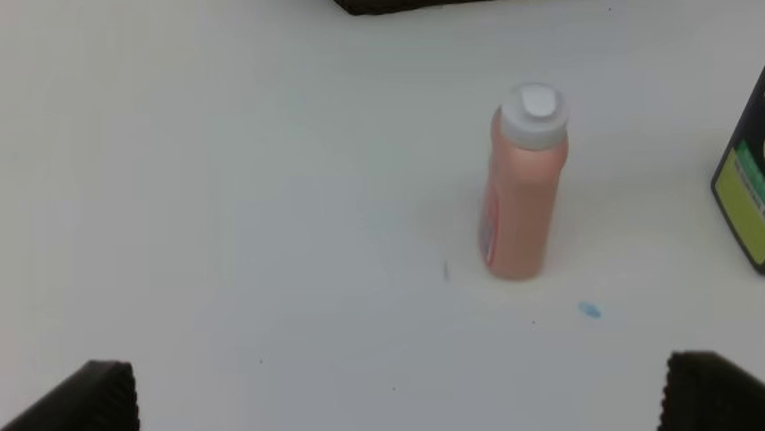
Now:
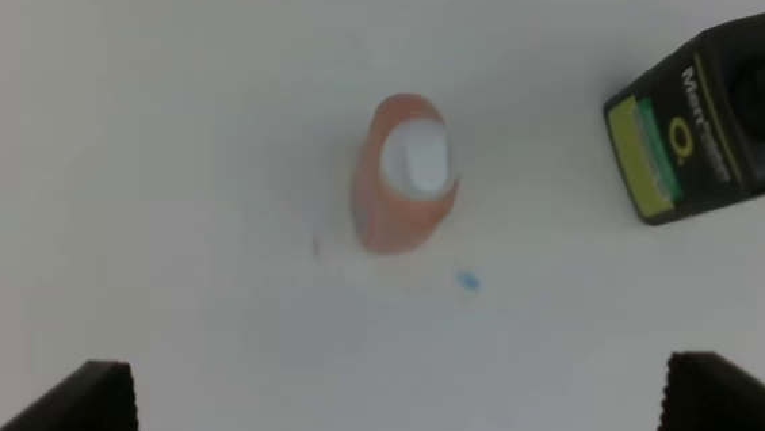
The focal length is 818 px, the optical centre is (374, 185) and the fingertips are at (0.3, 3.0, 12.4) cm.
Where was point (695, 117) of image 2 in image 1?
out of view
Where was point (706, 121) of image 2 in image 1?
out of view
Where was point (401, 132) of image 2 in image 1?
[518, 90]
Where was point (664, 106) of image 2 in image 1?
[756, 137]
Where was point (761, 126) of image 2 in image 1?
out of view
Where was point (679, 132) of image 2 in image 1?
out of view
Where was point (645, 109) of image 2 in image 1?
[742, 152]
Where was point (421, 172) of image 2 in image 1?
[533, 102]
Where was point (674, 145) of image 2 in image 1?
out of view
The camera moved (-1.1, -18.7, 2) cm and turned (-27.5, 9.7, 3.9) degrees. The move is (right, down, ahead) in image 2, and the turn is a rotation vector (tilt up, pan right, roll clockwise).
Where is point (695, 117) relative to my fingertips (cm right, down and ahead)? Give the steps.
Match in image 1: out of view, so can't triangulate
Estimated depth ≈ 31.9 cm
Right of the camera = (x - centre x) × depth / focal length = (695 - 374) × 31.9 / 818 = 12.5 cm
Down from the camera = (y - centre y) × depth / focal length = (117 - 185) × 31.9 / 818 = -2.7 cm
Offset = (right, down, depth) - fingertips = (12.5, -2.7, 31.9) - (0.3, 3.0, 12.4) = (12.2, -5.7, 19.5) cm
Between the fingers? no
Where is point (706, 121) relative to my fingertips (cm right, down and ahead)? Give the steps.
Match in image 1: out of view, so can't triangulate
Estimated depth ≈ 31.3 cm
Right of the camera = (x - centre x) × depth / focal length = (706 - 374) × 31.3 / 818 = 12.7 cm
Down from the camera = (y - centre y) × depth / focal length = (121 - 185) × 31.3 / 818 = -2.4 cm
Offset = (right, down, depth) - fingertips = (12.7, -2.4, 31.3) - (0.3, 3.0, 12.4) = (12.4, -5.4, 18.9) cm
Between the fingers? no
